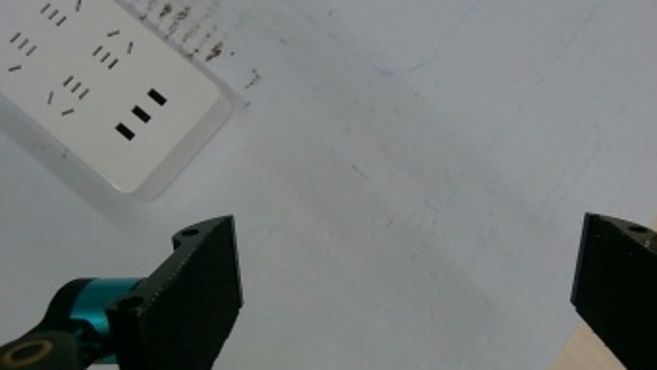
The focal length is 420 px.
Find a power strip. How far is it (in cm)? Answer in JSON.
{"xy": [108, 91], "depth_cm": 25.0}
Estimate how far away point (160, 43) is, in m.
0.256
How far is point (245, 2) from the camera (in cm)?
29.1
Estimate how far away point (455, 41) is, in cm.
29.7
